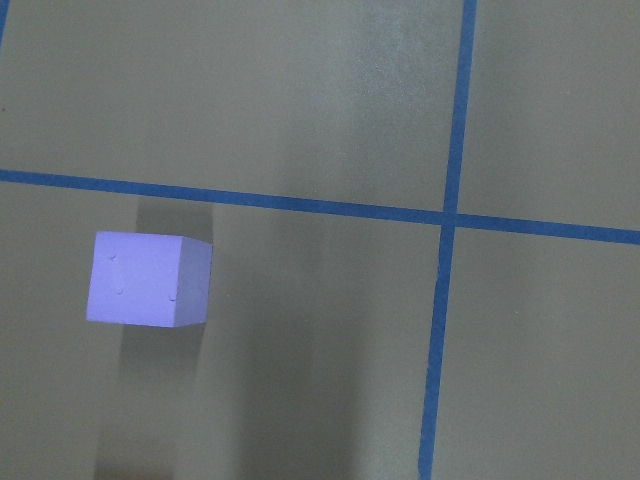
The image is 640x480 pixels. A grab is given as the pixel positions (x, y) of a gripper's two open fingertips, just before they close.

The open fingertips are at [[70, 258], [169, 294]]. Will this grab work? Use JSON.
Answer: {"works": false, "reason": "finger_hits_object"}

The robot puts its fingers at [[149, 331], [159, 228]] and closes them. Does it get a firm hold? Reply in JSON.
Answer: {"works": true}

